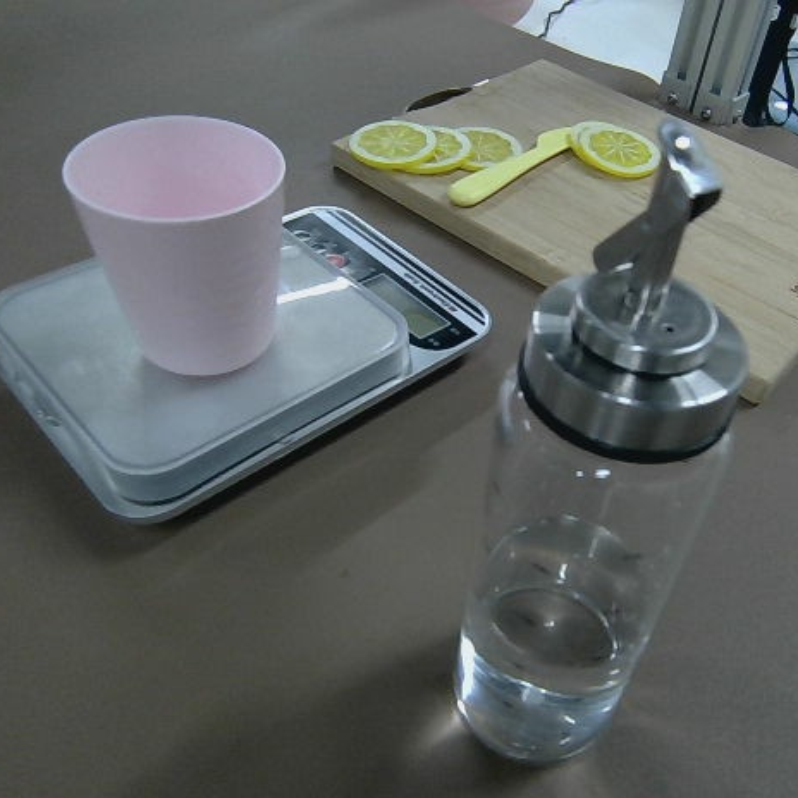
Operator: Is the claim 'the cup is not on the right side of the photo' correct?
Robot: Yes.
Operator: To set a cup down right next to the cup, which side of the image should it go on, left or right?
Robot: Left.
